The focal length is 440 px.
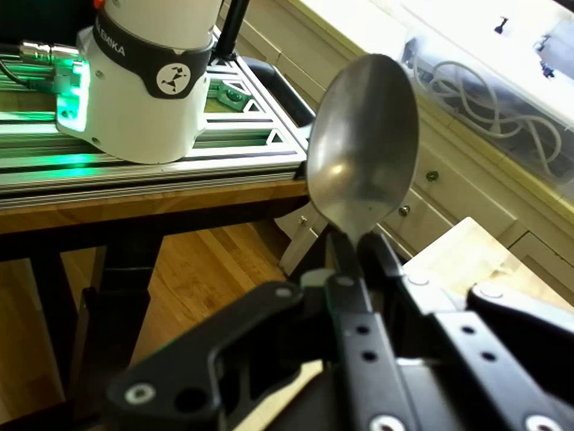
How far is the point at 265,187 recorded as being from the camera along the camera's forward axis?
0.626 m

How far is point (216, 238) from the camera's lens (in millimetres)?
1742

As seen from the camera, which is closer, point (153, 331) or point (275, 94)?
point (275, 94)

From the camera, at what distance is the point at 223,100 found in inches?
28.81

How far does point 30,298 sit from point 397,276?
4.767 ft

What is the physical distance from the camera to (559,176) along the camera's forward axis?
1.031 m

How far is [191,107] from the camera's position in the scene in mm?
500

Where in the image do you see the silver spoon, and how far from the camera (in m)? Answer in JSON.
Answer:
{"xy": [362, 140], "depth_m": 0.167}

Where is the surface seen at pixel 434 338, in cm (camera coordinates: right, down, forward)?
(3.3, 2.7, 9.9)

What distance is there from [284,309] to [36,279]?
1.371 metres

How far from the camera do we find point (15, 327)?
1239 millimetres

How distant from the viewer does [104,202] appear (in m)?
0.495

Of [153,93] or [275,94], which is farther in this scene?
[275,94]

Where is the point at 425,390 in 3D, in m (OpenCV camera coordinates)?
(0.028, 0.035, 0.088)

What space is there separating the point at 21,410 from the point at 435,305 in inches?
51.95

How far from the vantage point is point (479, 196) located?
3.738ft

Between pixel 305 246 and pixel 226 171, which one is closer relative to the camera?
pixel 226 171

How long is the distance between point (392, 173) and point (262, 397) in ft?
0.313
